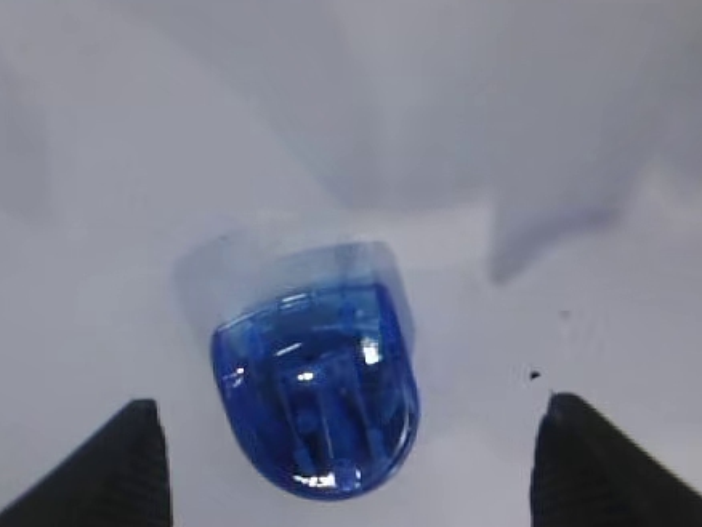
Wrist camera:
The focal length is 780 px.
sideways alignment to the blue sharpener: 0.005 meters left
